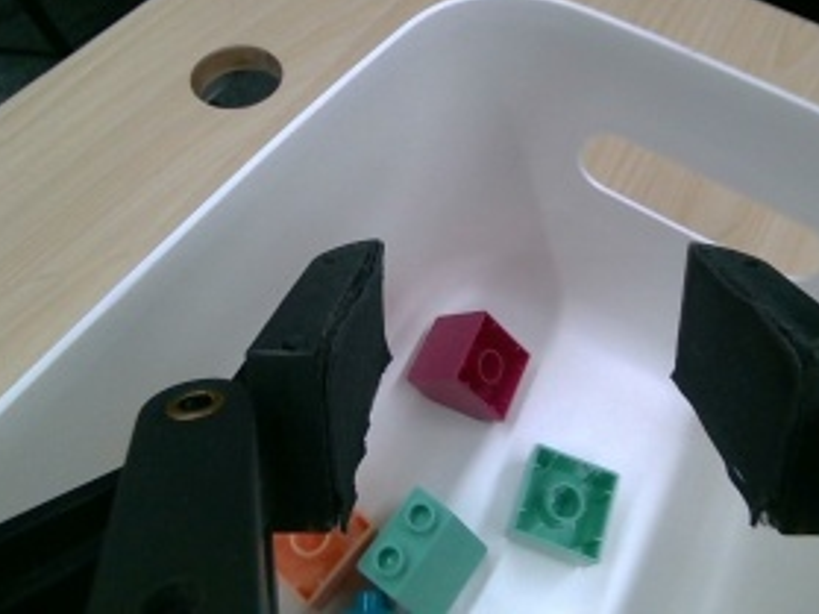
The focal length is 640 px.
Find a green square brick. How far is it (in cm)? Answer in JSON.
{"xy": [562, 515], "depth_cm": 22.3}
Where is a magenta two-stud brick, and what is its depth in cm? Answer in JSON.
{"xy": [465, 371], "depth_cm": 24.3}
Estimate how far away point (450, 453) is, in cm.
25.0
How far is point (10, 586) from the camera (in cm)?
6.2
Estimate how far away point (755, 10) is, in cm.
41.8
